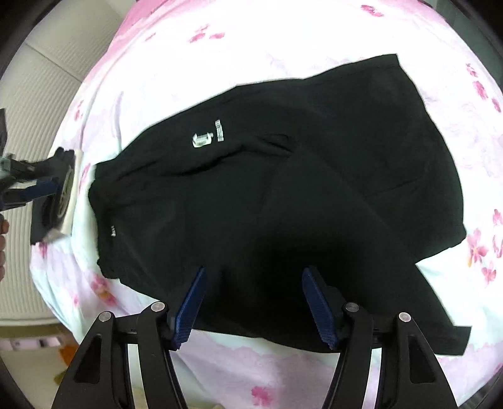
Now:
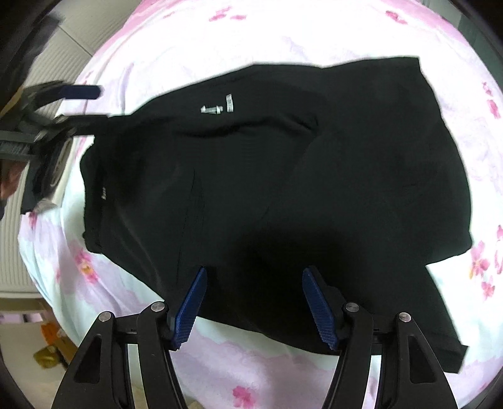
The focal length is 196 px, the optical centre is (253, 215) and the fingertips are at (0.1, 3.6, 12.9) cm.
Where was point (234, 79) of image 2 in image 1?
[222, 101]
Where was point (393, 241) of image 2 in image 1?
[385, 242]
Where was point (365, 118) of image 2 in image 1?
[347, 128]
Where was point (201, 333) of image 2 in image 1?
[216, 341]
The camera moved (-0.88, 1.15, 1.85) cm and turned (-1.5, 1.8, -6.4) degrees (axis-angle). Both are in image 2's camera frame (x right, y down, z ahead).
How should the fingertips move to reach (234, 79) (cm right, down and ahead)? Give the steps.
Match in image 1: (222, 101)
Lens distortion: too large to triangulate
Depth ≈ 17.3 cm
Right of the camera ≈ -2.1 cm
Down from the camera ≈ -14.7 cm
From the fingertips = (right, down, depth) − fingertips = (-2.1, -14.7, 17.3) − (0.1, 3.6, 12.9) = (-2.2, -18.3, 4.4) cm
Between the fingers? no
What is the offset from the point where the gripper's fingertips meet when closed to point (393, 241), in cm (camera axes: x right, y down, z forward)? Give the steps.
Match in image 1: (385, 242)
Lens distortion: too large to triangulate
Depth ≈ 13.4 cm
Right of the camera ≈ 11.8 cm
Down from the camera ≈ 2.1 cm
From the fingertips = (right, down, depth) − fingertips = (11.8, 2.1, 13.4) − (0.1, 3.6, 12.9) = (11.7, -1.5, 0.5) cm
Between the fingers? no
